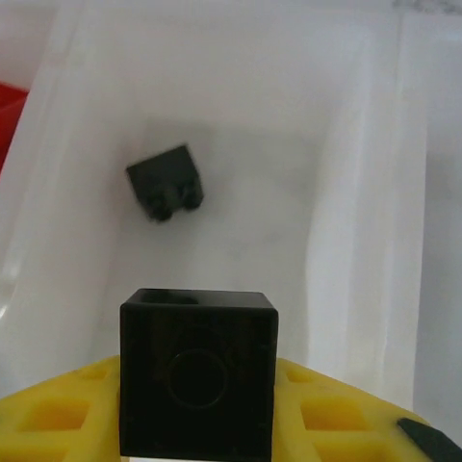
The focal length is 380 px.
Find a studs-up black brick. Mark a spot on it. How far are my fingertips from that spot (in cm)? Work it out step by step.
Where the fingertips would meet: pixel (195, 380), depth ≈ 9.3 cm
Studs-up black brick: pixel (198, 348), depth ≈ 7.4 cm
Ahead = object depth - fingertip depth = 7.4 - 9.3 = -1.9 cm
Right of the fingertips ≈ 0.0 cm
Down from the fingertips ≈ -1.4 cm
Distance = sqrt(ahead^2 + right^2 + down^2) = sqrt((-1.9)^2 + 0.0^2 + (-1.4)^2) = 2.4 cm
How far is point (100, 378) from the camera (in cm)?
7.8
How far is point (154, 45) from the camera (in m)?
0.16
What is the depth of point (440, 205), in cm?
19.4
